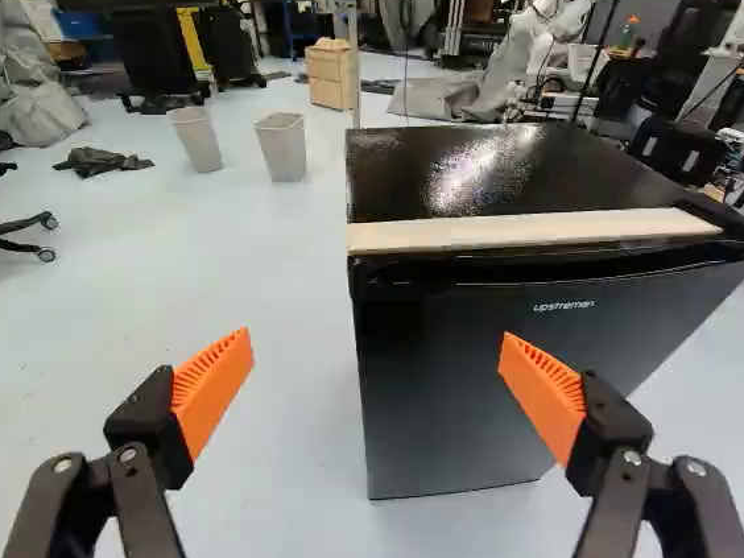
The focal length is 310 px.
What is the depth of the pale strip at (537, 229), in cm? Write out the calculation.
True span ~ 42.9 cm
Endpoints: (345, 239), (708, 222)
Apparent span = sqrt((708 - 345)**2 + (239 - 222)**2) = 363 px
Depth = focal length * true span / apparent span = 310 * 42.9 / 363 = 36.6 cm
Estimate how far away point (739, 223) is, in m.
0.35
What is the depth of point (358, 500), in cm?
81.0
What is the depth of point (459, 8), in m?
4.61
